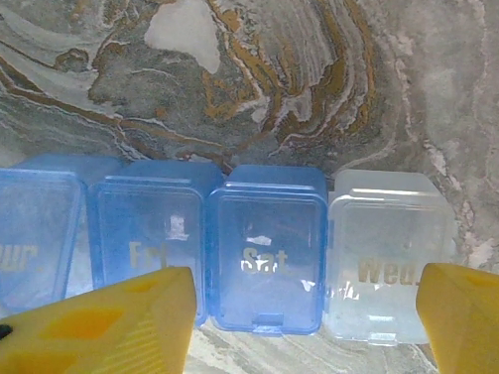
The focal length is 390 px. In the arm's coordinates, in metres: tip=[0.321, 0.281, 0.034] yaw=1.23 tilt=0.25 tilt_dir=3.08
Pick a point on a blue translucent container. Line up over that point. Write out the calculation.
Blue translucent container: pixel (268, 212)
Going straight down, the gripper lands at: (310, 283)
Offset right in the image ≈ -0.010 m
Offset up in the image ≈ 0.018 m
Image right, in the arm's axes = (cos(yaw), sin(yaw)) = (cos(1.23), sin(1.23)) = (0.334, 0.942)
Image up, in the arm's axes = (-sin(yaw), cos(yaw)) = (-0.942, 0.334)
Move = offset right × image right + offset up × image up = -0.010 × (0.334, 0.942) + 0.018 × (-0.942, 0.334) = (-0.020, -0.003) m
New position = tip + move = (0.321, 0.281) + (-0.020, -0.003) = (0.301, 0.278) m
Length of the move = √((-0.020)² + (-0.003)²) = 0.02022 m
Lined up before moving (within 0.02 m)? 0.02022 ≥ 0.02, so no
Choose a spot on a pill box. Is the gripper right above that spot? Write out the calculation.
Pill box: pixel (391, 220)
Going straight down, the gripper lands at: (310, 283)
Offset right in the image ≈ 0.019 m
Offset up in the image ≈ 0.016 m
Image right, in the arm's axes = (cos(yaw), sin(yaw)) = (cos(1.23), sin(1.23)) = (0.334, 0.942)
Image up, in the arm's axes = (-sin(yaw), cos(yaw)) = (-0.942, 0.334)
Move = offset right × image right + offset up × image up = 0.019 × (0.334, 0.942) + 0.016 × (-0.942, 0.334) = (-0.009, 0.023) m
New position = tip + move = (0.321, 0.281) + (-0.009, 0.023) = (0.312, 0.304) m
Length of the move = √((-0.009)² + 0.023²) = 0.025 m
Lined up (within 0.02 m)? 0.025 ≥ 0.02, so no
